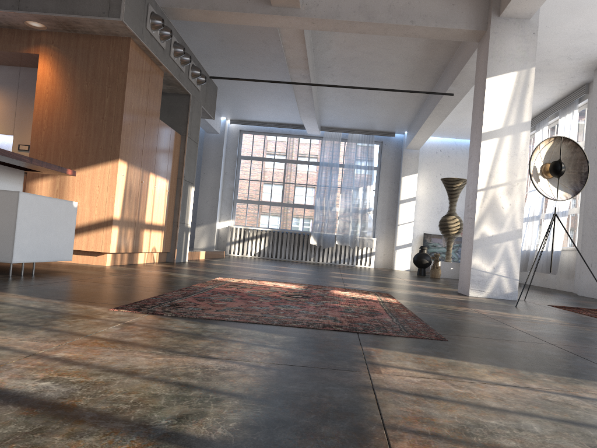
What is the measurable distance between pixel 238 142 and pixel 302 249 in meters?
3.76

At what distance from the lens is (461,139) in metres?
15.1

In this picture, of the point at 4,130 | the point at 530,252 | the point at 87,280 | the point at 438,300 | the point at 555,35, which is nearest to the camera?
the point at 87,280

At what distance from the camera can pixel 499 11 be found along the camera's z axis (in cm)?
638

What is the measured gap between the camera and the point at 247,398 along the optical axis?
4.59ft

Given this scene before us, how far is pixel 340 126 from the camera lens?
1489 centimetres

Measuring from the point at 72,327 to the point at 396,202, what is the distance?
13560 millimetres

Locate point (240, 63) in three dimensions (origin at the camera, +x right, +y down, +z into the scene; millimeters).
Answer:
(-1606, -3433, 10344)

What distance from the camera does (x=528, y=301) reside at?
6.22m

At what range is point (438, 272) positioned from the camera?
1115 cm

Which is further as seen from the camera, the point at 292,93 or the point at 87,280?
the point at 292,93

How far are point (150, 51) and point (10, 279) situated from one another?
12.4ft

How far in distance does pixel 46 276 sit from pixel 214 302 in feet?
5.72

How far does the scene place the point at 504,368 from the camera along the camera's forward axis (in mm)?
2112

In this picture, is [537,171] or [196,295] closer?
[196,295]

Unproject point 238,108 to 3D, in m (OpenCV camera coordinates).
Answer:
(-2.20, -3.40, 13.80)

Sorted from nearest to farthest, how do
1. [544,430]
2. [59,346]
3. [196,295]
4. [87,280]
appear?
1. [544,430]
2. [59,346]
3. [196,295]
4. [87,280]

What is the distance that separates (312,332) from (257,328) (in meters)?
0.28

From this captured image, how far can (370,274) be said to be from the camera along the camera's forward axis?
1017cm

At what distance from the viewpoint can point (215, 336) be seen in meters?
2.25

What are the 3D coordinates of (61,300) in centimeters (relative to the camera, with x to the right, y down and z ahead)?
(-147, 37, 294)

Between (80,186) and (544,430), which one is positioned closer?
(544,430)

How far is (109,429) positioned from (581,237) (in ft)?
32.7
